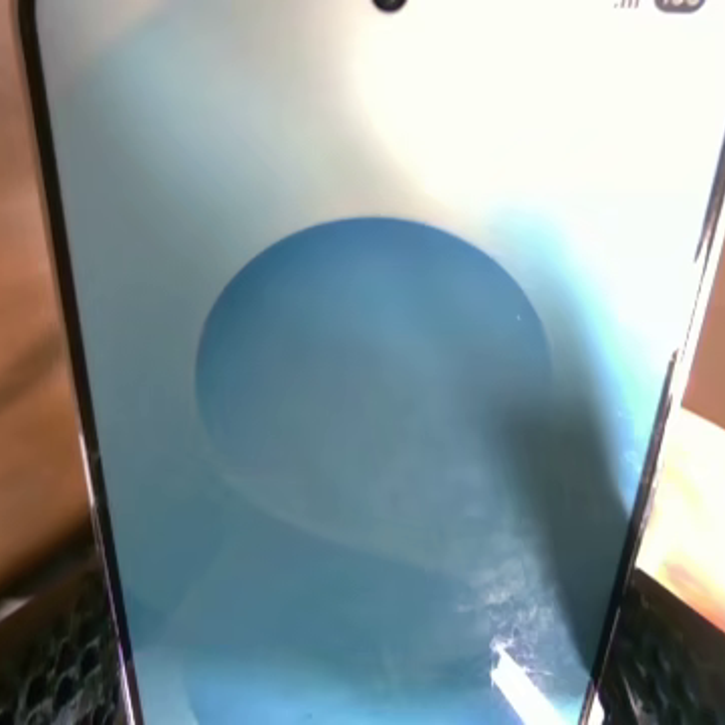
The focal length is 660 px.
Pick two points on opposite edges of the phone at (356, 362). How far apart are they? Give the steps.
Actual span ≈ 7.0 cm
Edge pixels: (73, 362), (687, 362)
Span in pixels = 687 - 73 = 614 px
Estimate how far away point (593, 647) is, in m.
0.09
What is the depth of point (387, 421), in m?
0.08
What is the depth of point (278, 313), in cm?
7.3
